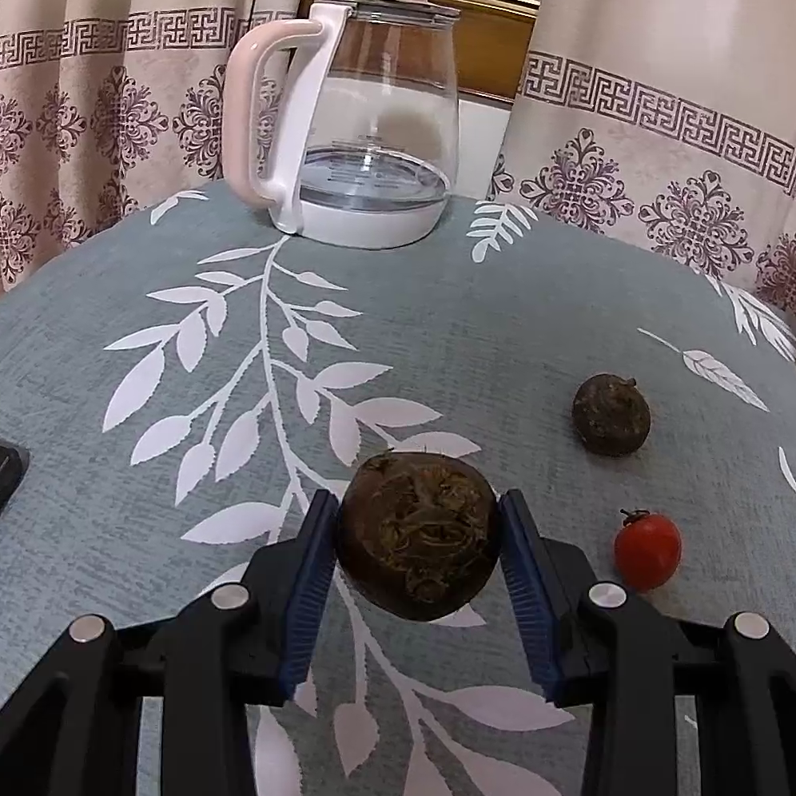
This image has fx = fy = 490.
Question: Viewing this image upside down (turned, not mirrored), which side of the small red tomato located at 648,544 is the dark brown wrinkled fruit located at 417,544 on, right or left?
Answer: right

Question: If you cropped inward from the right edge of this photo, which would be cut off first, the dark brown wrinkled fruit located at 417,544 or the small red tomato located at 648,544?
Answer: the small red tomato

Question: Making a collage where they overlap and the real depth order is kept, which of the dark brown wrinkled fruit located at 417,544 or the small red tomato located at 648,544 goes behind?
Answer: the small red tomato

Question: In a depth map from this camera where larger values mean farther, would the small red tomato located at 648,544 have a smaller value than the dark brown wrinkled fruit located at 417,544?
Answer: no

